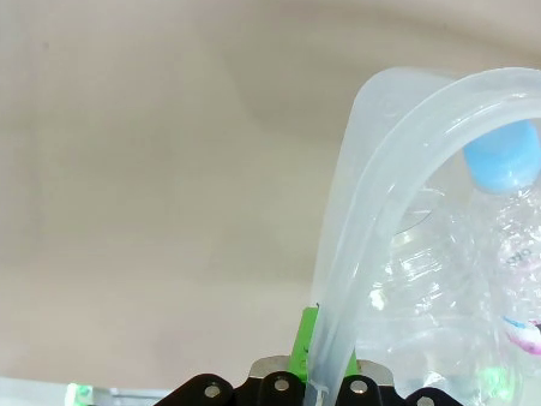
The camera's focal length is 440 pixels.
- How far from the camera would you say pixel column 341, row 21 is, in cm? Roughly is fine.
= 27
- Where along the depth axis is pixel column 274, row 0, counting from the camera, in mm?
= 259
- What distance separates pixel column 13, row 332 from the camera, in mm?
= 363
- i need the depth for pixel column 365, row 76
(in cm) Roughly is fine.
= 29
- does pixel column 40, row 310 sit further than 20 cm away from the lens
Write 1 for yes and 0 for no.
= 1
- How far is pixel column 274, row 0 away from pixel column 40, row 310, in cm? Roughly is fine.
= 32
